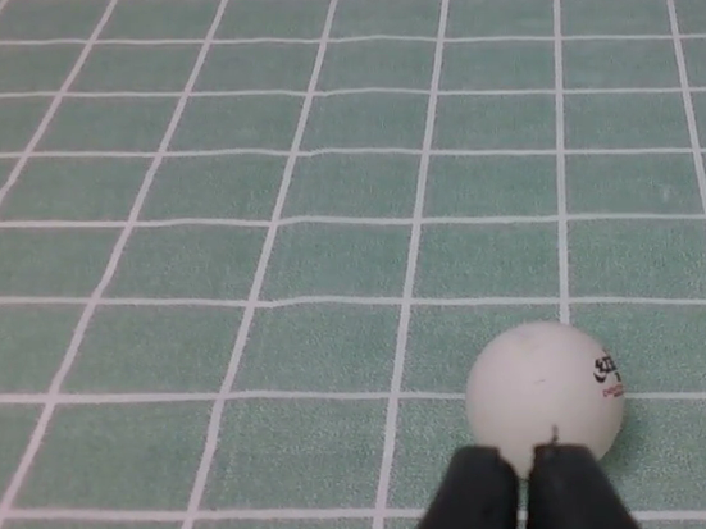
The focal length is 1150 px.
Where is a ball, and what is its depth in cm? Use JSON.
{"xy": [545, 377], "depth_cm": 26.9}
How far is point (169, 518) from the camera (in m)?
0.278
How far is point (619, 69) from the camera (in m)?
0.428
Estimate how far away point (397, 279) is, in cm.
34.2
